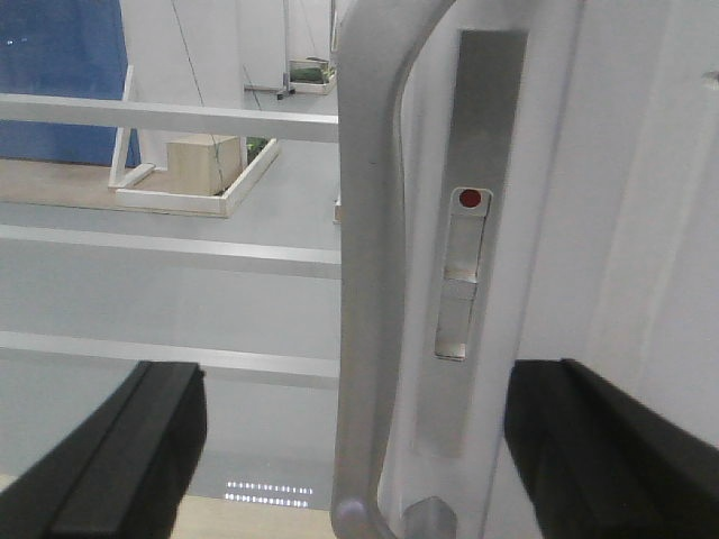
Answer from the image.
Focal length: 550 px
the pull handle near column 369, row 282 camera distance:
9 inches
the point at column 376, row 100 camera distance:
7 inches
the point at column 573, row 217 camera distance:
10 inches
the point at column 548, row 51 camera distance:
9 inches
